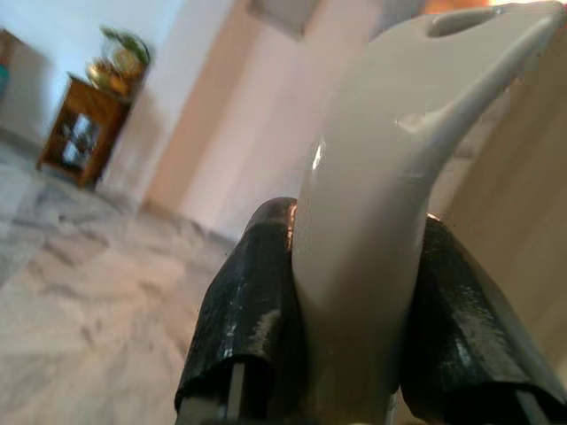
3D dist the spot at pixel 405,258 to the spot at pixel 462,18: 4.4 centimetres
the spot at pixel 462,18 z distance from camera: 6.3 centimetres
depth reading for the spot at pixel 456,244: 6.6 centimetres
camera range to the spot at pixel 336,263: 5.5 centimetres
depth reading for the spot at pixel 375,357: 6.0 centimetres
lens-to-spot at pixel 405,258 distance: 5.5 centimetres
